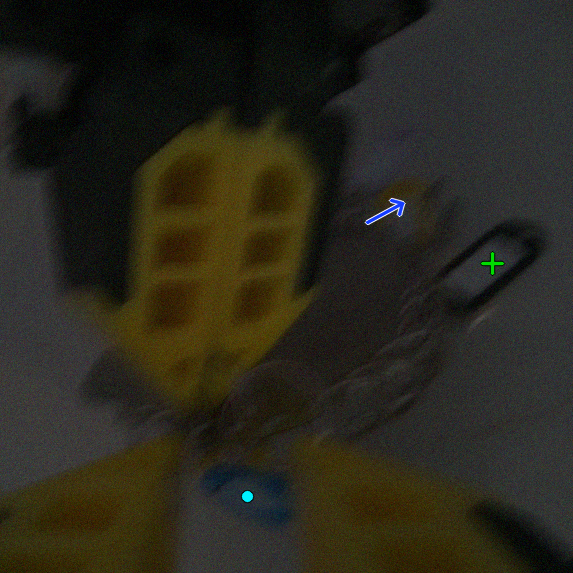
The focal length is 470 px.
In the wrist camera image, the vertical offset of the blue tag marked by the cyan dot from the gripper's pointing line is 3 inches down.
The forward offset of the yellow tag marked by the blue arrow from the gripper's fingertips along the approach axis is 6 inches.
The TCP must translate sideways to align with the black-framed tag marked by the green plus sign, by 4 inches to the right.
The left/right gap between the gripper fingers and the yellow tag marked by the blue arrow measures 3 inches to the right.
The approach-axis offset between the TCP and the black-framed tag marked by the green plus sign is 4 inches.
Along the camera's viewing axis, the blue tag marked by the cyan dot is 7 inches out.
